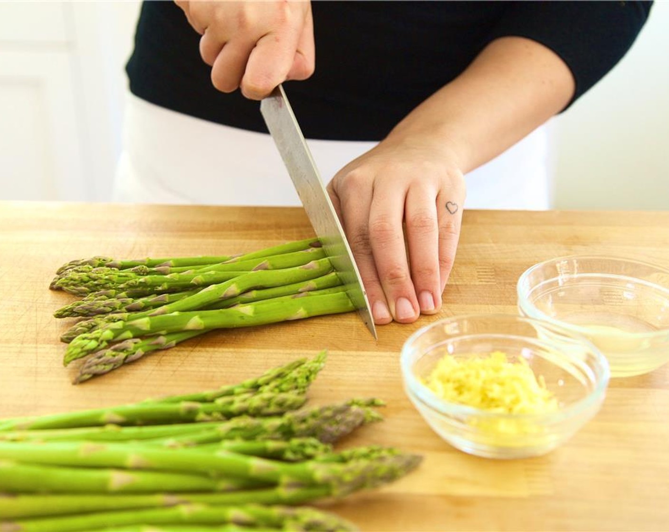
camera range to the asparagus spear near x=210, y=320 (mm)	673
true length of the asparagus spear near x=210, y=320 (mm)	162
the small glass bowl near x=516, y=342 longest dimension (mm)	106
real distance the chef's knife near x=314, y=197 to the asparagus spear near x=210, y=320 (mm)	113
